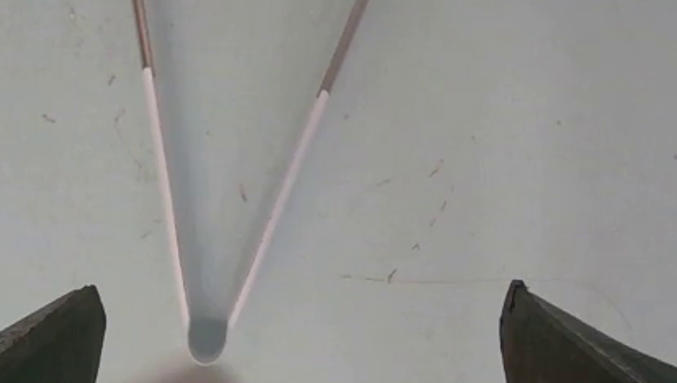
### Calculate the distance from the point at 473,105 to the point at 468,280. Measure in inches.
4 inches

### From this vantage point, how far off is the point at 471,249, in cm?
38 centimeters

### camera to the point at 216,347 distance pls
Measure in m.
0.36 meters

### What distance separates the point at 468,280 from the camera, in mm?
379 millimeters

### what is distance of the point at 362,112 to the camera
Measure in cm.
38 centimeters

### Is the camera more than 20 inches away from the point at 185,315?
no

